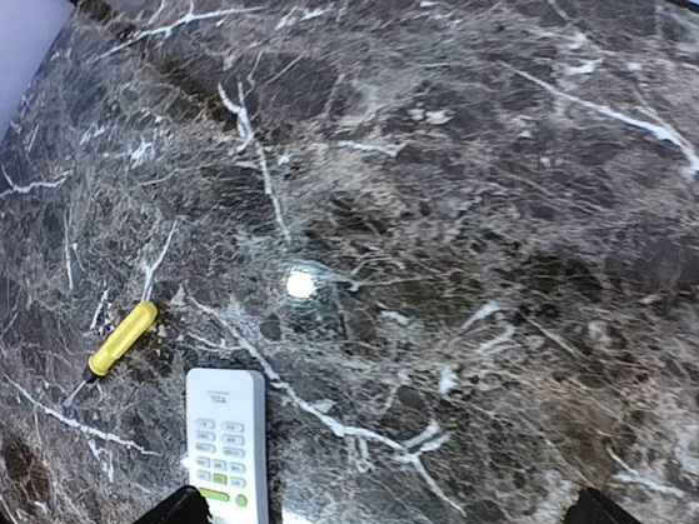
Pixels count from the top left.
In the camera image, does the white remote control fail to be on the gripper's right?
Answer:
Yes.
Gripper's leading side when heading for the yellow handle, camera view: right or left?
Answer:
Left.
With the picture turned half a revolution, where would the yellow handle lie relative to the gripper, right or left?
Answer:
Right.
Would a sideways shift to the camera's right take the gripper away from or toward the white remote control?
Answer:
Away from.
